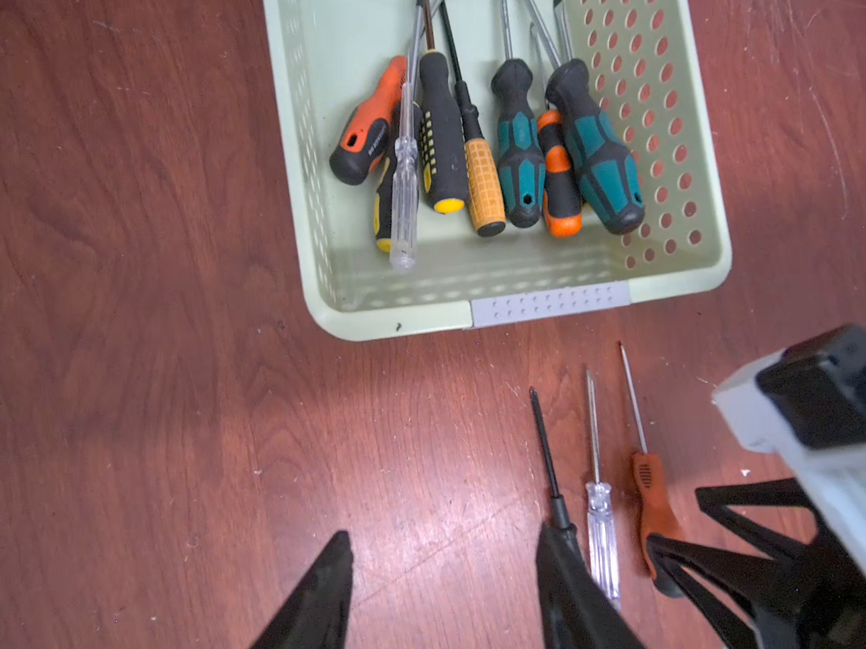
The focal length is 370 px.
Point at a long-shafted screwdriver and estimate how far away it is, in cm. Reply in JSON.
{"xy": [520, 163], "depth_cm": 23.1}
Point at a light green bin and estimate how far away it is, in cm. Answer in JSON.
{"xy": [520, 275], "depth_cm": 25.3}
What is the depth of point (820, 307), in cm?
31.6
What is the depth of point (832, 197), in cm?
33.2
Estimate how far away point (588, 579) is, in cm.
7.4
